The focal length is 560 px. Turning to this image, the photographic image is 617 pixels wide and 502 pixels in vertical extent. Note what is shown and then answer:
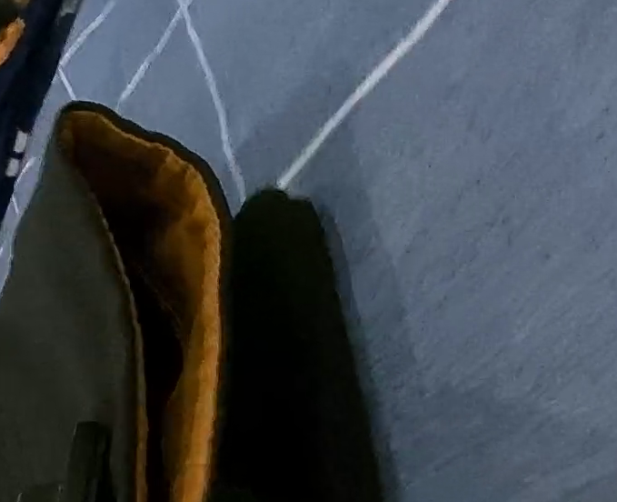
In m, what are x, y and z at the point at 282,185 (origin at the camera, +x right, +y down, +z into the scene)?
(-0.007, -0.017, 0.146)

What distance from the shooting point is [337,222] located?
12.7 cm

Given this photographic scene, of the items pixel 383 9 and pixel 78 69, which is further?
pixel 78 69

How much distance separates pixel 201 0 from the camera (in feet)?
0.686

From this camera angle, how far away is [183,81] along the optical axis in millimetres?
207

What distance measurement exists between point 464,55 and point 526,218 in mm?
37

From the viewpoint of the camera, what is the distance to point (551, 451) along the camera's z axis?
7.8 centimetres

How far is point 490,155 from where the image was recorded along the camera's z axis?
0.326 feet

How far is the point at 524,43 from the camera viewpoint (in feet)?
0.315

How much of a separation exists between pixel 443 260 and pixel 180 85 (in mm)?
144

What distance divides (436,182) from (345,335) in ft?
0.120

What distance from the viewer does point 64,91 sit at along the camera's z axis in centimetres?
35.0

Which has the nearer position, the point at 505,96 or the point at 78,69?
the point at 505,96

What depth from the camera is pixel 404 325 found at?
10.7 centimetres

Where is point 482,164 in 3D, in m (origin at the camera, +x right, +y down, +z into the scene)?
(0.033, -0.016, 0.100)

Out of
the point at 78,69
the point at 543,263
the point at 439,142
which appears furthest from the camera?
the point at 78,69

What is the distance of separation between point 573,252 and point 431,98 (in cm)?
4.5

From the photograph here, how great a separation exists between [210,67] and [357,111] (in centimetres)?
8.3

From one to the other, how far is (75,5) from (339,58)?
32.0cm

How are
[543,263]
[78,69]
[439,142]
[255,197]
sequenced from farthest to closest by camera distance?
[78,69], [255,197], [439,142], [543,263]

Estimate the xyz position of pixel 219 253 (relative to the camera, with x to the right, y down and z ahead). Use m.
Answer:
(-0.017, 0.000, 0.105)

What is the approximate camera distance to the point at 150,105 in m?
0.227
